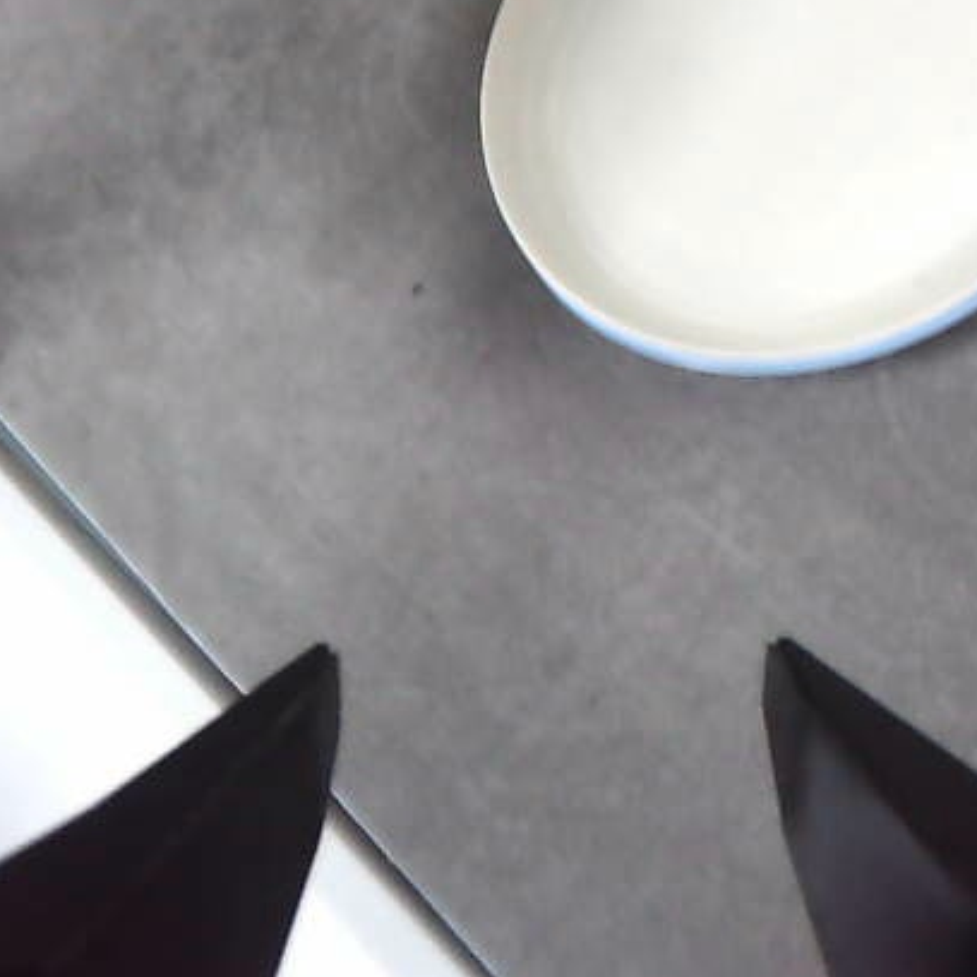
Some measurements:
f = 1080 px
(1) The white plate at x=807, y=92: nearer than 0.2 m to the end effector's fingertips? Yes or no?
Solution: No.
